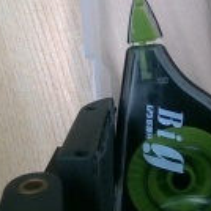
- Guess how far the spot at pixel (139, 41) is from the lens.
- 3.7 inches
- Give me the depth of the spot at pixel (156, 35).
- 3.7 inches
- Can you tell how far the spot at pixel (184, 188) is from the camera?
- 3.4 inches
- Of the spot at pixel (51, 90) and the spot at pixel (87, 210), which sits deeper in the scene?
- the spot at pixel (51, 90)
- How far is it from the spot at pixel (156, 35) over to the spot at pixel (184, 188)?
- 1.6 inches
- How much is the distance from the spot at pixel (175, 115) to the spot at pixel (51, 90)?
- 2.6 inches
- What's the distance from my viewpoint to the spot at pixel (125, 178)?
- 3.5 inches
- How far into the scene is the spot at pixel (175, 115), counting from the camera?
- 3.5 inches
